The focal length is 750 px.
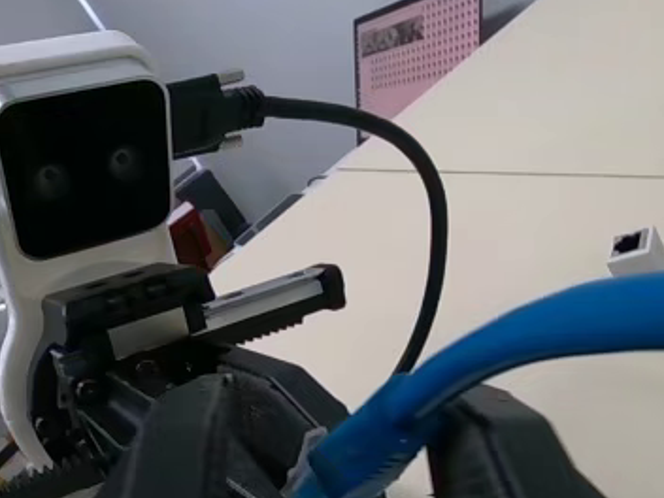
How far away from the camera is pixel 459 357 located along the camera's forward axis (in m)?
0.075

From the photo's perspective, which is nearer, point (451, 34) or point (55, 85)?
point (55, 85)

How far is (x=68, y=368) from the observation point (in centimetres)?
15.9

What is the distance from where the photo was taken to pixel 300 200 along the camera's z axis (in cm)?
69.7

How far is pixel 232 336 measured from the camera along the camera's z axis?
17.9 cm

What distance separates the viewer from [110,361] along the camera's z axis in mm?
159

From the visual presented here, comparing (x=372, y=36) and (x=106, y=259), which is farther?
(x=372, y=36)

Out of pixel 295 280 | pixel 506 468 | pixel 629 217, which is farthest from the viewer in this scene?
pixel 629 217

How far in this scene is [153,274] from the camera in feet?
0.563

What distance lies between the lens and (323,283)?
197mm

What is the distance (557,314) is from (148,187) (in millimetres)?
132

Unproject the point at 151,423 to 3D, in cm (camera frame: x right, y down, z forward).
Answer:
(-1.9, 1.9, 7.8)

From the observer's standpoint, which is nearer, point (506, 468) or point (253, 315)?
point (506, 468)

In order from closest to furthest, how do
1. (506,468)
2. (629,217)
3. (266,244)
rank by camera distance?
(506,468)
(629,217)
(266,244)

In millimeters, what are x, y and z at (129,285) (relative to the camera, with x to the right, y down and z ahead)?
(-46, 8, 166)

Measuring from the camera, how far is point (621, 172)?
16.49 inches

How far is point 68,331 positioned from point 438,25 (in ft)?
2.796

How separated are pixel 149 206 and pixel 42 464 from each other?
7.0cm

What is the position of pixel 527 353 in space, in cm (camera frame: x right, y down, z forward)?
(1.8, 1.0, 6.9)

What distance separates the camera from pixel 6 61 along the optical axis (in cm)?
15.7

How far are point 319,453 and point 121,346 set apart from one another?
0.263 ft

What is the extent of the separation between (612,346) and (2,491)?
14.9cm

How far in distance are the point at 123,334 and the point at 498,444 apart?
4.24 inches
